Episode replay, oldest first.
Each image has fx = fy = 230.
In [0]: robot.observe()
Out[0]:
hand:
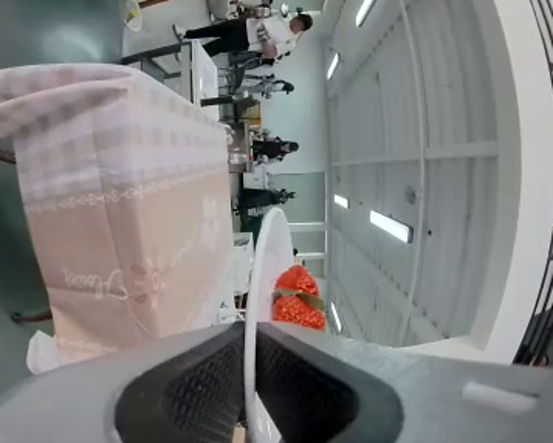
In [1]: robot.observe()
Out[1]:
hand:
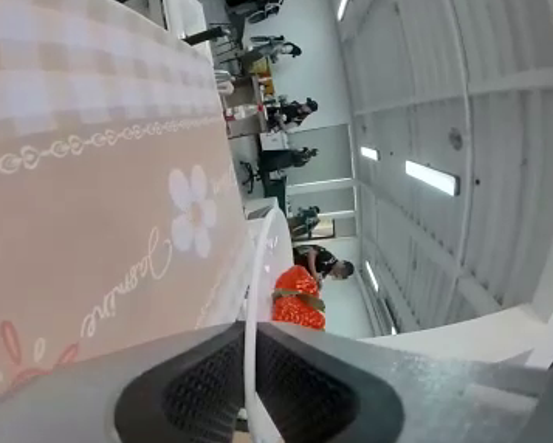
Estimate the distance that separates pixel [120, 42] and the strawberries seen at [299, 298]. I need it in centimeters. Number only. 36
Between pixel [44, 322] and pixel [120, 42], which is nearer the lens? pixel [44, 322]
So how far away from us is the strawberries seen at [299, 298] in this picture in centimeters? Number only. 15
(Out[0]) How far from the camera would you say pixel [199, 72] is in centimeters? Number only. 107
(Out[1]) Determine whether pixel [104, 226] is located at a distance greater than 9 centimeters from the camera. yes
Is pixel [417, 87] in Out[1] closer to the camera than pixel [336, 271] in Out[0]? yes
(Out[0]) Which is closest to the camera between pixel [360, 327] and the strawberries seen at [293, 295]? strawberries seen at [293, 295]
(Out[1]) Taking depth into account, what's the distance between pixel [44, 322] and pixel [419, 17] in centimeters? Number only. 373
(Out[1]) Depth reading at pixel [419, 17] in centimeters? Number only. 206
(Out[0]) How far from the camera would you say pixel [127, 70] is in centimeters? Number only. 29
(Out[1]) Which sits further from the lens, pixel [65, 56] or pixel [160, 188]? pixel [160, 188]
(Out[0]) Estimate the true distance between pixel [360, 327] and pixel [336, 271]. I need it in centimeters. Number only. 133
